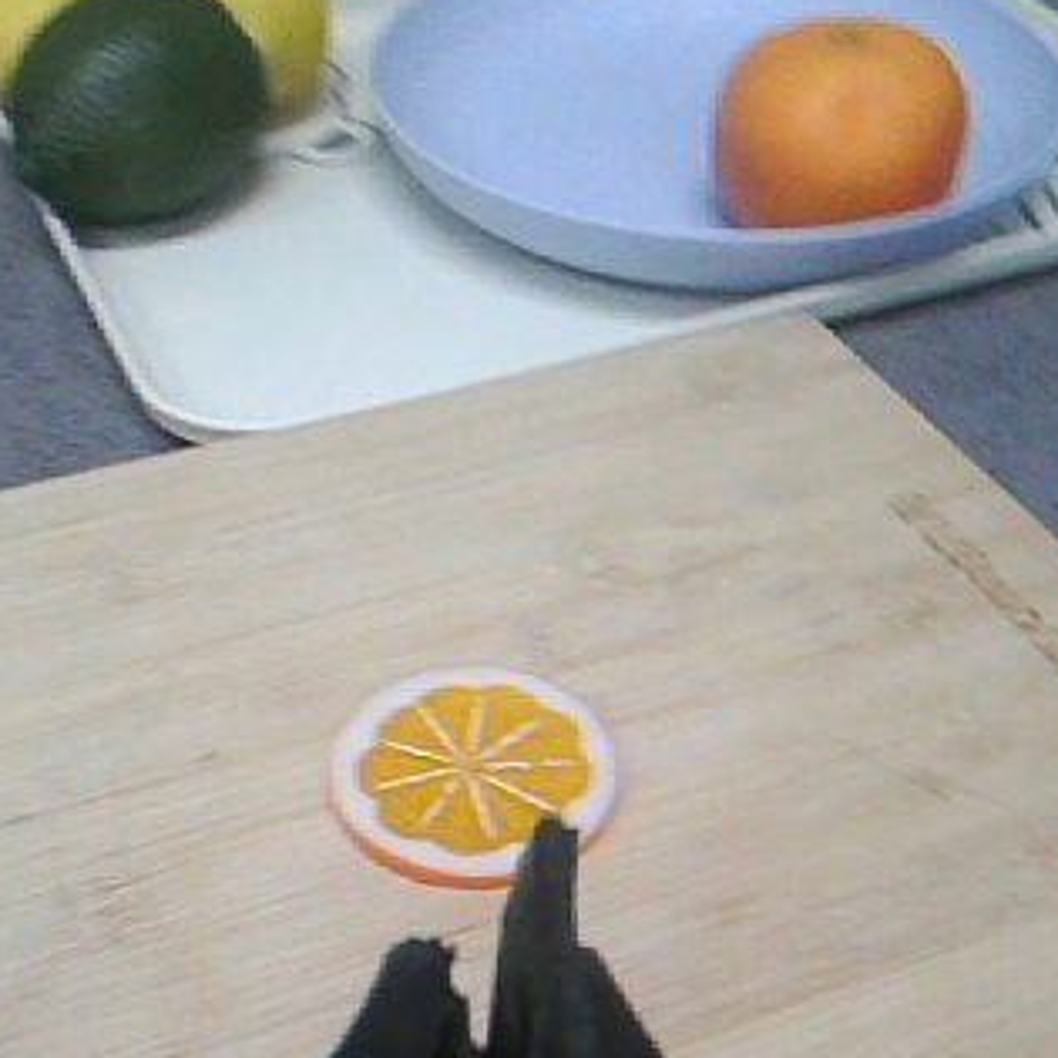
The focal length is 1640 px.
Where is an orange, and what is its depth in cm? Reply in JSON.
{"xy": [838, 109], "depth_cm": 45.6}
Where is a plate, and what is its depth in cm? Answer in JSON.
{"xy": [549, 89], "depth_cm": 58.9}
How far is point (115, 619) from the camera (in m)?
0.36
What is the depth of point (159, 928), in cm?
29.7
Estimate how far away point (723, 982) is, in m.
0.29
